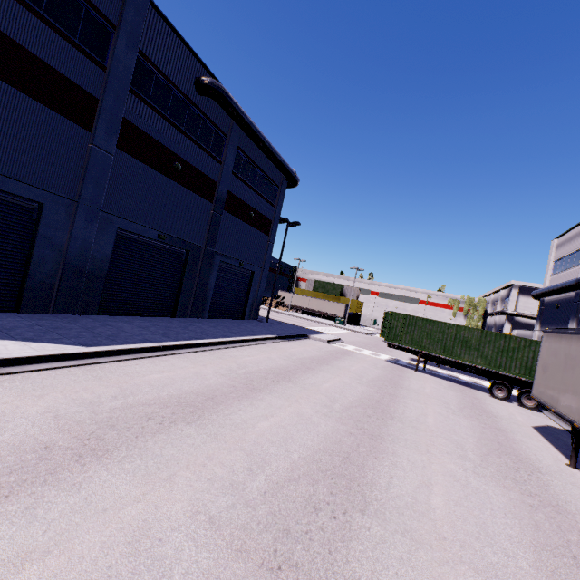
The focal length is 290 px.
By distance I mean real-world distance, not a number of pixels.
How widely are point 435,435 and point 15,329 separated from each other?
1336cm

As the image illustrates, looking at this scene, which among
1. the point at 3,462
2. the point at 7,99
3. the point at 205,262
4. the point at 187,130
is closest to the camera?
the point at 3,462

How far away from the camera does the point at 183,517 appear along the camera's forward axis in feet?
12.4

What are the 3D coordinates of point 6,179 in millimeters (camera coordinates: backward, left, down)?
(-10359, 10117, -3933)

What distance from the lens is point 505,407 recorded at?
1444 cm

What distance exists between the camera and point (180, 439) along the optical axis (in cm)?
557

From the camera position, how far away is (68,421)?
5.34 meters

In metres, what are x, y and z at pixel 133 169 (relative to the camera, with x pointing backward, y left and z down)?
(-14.41, 7.77, -5.97)

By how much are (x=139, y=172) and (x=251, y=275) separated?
12.9 metres

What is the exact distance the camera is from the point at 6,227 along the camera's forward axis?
427 inches

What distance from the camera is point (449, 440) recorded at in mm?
8422

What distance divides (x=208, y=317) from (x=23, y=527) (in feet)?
62.8

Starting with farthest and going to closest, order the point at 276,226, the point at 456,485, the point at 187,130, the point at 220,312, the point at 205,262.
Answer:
1. the point at 276,226
2. the point at 220,312
3. the point at 205,262
4. the point at 187,130
5. the point at 456,485

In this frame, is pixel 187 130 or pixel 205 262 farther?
pixel 205 262

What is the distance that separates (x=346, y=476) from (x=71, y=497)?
4380 mm

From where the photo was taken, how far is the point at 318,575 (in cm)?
339

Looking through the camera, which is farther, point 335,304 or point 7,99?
point 335,304

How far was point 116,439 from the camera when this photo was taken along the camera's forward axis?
514 cm

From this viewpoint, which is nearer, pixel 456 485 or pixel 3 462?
pixel 3 462

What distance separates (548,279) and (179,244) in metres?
36.8

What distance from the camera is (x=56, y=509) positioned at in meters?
3.51

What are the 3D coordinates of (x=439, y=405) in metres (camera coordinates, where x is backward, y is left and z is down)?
(-12.08, -6.21, 4.81)

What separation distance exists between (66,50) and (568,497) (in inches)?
826
